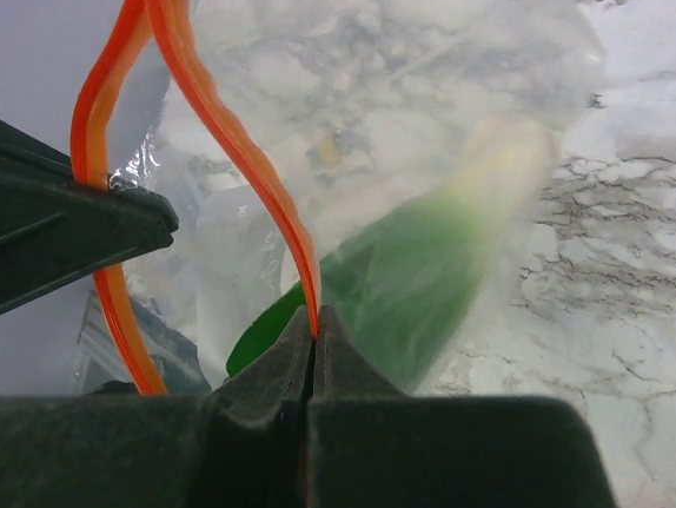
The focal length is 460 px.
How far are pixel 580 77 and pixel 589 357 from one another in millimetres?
225

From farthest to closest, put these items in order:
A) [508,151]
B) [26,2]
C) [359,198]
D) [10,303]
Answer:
[26,2], [359,198], [508,151], [10,303]

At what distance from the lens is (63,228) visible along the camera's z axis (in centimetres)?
15.8

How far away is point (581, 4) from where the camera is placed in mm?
375

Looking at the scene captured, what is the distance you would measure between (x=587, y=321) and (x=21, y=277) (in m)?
0.367

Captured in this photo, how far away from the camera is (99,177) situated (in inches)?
6.29

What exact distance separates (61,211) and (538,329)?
35.0 cm

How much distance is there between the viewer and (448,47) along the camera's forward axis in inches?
17.14

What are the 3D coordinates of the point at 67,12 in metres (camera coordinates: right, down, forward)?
(-0.342, -0.305, 0.579)

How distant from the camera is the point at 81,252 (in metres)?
0.164

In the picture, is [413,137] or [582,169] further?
[413,137]

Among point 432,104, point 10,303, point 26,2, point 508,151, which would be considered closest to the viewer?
point 10,303

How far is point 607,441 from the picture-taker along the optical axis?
34.7 centimetres

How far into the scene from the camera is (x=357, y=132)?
0.485 m

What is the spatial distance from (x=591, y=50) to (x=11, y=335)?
0.793 m

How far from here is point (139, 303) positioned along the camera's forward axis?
2.150 ft

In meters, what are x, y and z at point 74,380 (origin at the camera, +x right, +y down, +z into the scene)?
(-0.431, 0.206, 0.749)

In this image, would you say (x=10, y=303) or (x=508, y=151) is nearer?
(x=10, y=303)

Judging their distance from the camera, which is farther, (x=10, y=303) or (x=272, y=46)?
(x=272, y=46)

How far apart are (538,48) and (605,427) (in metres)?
0.311

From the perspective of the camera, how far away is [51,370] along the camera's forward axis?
2.391ft

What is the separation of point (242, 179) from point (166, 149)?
0.159 metres

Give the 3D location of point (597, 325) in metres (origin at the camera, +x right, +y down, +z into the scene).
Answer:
(0.201, 0.056, 0.355)
